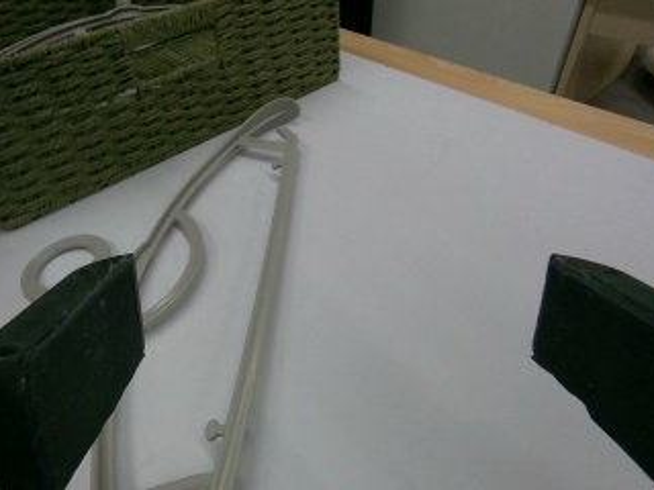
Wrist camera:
Taking depth into account, what's the distance between the basket at pixel 121,101 and the point at 430,176? A rough figure will do. Answer in a sentence. The distance of the basket at pixel 121,101 from the point at 430,176 is about 260 millimetres.
Which has the larger depth value, the point at 430,176 or the point at 569,56? Answer in a sentence. Of the point at 430,176 and the point at 569,56, the camera is farther from the point at 569,56.
How far back from the lens is the point at 334,411? A rough figure will do. Answer in a sentence. The camera sees the point at 334,411 at a depth of 232 millimetres.
